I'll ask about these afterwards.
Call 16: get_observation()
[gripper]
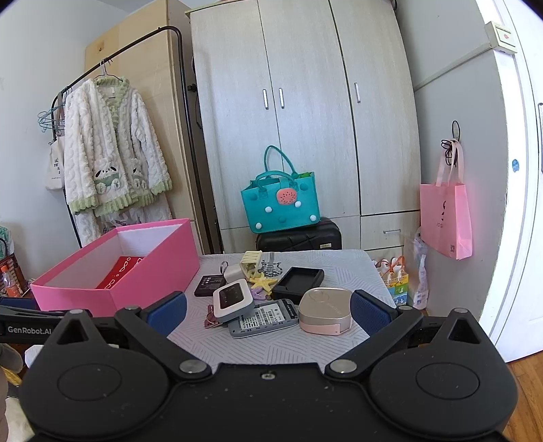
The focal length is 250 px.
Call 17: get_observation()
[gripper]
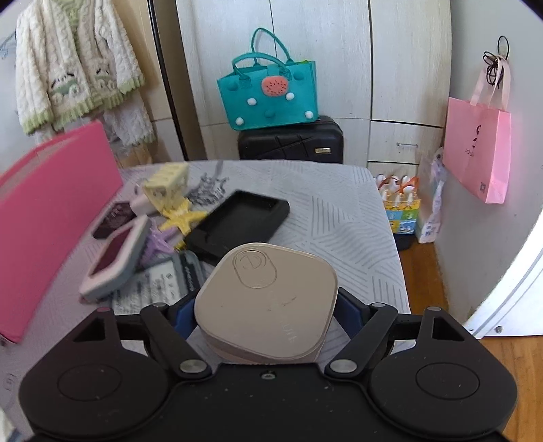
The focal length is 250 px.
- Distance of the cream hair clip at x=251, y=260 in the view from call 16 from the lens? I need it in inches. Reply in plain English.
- The photo places the cream hair clip at x=251, y=260 in the view from call 16 at a depth of 17.0 inches.
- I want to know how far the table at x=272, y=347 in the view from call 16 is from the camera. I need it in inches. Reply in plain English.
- The distance between the lens and the table at x=272, y=347 in the view from call 16 is 11.1 inches.
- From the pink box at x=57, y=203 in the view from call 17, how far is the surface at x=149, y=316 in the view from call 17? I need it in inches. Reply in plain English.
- The Euclidean distance from the pink box at x=57, y=203 in the view from call 17 to the surface at x=149, y=316 in the view from call 17 measures 9.3 inches.
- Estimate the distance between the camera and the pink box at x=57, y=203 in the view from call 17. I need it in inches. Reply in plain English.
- The camera sees the pink box at x=57, y=203 in the view from call 17 at a depth of 8.0 inches.
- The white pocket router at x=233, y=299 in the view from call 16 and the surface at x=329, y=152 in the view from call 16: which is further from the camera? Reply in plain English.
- When the white pocket router at x=233, y=299 in the view from call 16 and the surface at x=329, y=152 in the view from call 16 are compared by camera distance, the farther is the surface at x=329, y=152 in the view from call 16.
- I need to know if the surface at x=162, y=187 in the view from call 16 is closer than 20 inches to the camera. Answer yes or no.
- No.
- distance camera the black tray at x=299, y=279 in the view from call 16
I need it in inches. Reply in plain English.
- Relative to the camera, the black tray at x=299, y=279 in the view from call 16 sits at a depth of 16.5 inches.
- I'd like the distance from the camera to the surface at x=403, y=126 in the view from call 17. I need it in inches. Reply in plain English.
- Relative to the camera, the surface at x=403, y=126 in the view from call 17 sits at a depth of 36.2 inches.
